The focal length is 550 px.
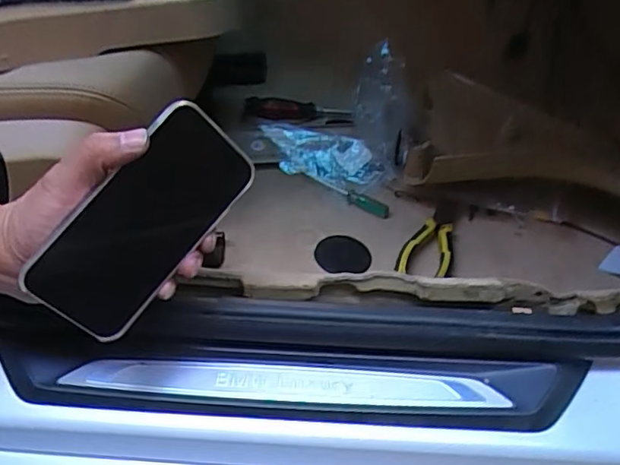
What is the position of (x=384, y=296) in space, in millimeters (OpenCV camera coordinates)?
(64, 55, 473)

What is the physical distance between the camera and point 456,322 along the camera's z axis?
1.383ft

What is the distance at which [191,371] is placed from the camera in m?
0.420

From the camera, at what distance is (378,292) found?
47.4 cm

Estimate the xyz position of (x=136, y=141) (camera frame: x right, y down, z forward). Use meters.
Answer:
(-0.105, -0.055, 0.334)

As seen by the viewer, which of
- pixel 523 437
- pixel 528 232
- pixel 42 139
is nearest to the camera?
pixel 523 437

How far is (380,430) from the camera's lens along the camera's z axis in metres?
0.398

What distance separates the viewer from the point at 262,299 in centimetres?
43.2

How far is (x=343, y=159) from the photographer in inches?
28.42

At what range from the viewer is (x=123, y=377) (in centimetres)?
41.5

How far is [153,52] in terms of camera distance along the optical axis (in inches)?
21.21

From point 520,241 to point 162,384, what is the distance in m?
0.463

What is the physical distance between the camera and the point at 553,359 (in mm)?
423

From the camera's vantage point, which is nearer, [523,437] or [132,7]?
[523,437]

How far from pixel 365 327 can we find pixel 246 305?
0.305 ft

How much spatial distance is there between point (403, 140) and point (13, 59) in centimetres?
44.8

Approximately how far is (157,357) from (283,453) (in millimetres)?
119

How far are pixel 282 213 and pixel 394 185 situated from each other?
153 mm

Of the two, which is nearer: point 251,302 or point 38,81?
point 251,302

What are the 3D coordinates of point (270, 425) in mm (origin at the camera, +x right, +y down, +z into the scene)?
(-29, 140, 398)

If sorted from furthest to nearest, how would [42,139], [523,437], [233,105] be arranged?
[233,105] > [42,139] > [523,437]
